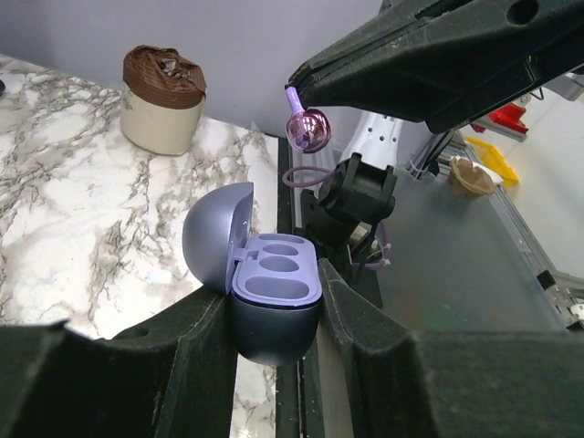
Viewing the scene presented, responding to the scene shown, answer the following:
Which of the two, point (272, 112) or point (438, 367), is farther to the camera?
point (272, 112)

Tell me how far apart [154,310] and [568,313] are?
0.697 meters

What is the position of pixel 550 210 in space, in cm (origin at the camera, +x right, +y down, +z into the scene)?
(161.0, -8.2, 222.2)

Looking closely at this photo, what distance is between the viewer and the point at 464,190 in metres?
0.795

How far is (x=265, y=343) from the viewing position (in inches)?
3.86

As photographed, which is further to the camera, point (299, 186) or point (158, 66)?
point (299, 186)

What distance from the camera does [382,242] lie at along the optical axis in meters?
0.598

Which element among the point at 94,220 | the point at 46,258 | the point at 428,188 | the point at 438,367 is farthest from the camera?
the point at 428,188

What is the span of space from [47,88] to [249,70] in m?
0.331

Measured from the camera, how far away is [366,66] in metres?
0.127

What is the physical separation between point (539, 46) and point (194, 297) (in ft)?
0.504

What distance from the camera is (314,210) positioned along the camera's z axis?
22.92 inches

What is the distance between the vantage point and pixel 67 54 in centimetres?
62.5

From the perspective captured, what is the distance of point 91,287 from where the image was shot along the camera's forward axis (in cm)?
37.4

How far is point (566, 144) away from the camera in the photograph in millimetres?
2257

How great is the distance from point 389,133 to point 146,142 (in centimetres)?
35.0

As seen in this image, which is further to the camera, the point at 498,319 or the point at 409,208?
the point at 409,208

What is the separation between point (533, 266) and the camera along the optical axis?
2.365 feet

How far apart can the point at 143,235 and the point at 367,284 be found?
1.022 feet

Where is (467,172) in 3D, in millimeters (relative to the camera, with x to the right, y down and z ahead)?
(401, -119, 823)

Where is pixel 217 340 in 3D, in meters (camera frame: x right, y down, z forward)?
(-0.019, 0.029, 0.088)

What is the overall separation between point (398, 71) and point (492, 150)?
321.5 cm

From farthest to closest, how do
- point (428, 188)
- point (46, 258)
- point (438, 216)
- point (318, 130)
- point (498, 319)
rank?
1. point (428, 188)
2. point (438, 216)
3. point (498, 319)
4. point (46, 258)
5. point (318, 130)
